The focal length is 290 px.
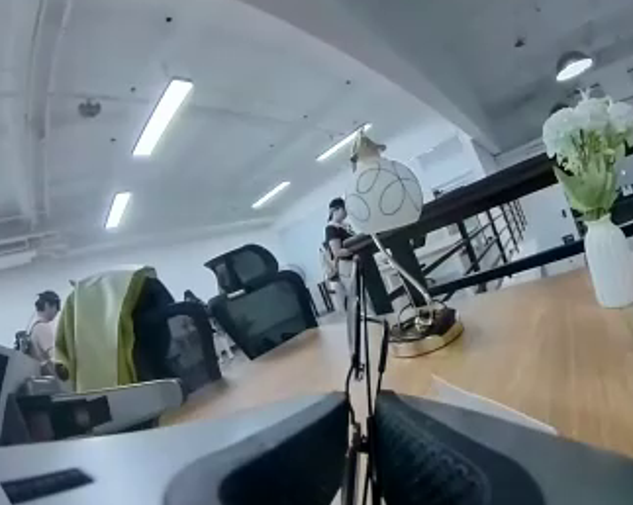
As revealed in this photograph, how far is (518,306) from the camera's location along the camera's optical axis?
464 millimetres

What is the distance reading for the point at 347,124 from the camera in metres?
5.223

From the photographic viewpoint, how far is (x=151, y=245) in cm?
557.3

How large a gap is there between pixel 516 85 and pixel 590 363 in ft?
18.491

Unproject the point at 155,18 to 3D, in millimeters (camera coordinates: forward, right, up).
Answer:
(2288, -1632, 2212)

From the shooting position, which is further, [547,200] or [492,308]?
[547,200]

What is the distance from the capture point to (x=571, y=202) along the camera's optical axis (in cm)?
30.4

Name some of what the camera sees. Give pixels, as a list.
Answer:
- glasses [363, 343]

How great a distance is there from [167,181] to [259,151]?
5.951 feet

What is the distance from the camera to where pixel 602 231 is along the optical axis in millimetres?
282

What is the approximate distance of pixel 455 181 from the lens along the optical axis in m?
4.883

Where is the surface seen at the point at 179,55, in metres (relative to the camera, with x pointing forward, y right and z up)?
(2.869, -1.599, 2.163)

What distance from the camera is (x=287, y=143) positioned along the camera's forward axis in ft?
18.461

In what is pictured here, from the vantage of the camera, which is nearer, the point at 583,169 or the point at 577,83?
the point at 583,169

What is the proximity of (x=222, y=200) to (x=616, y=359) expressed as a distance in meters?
6.820

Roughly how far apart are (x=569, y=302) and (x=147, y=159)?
5.416 meters

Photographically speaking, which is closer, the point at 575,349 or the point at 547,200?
the point at 575,349

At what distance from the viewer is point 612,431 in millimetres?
135
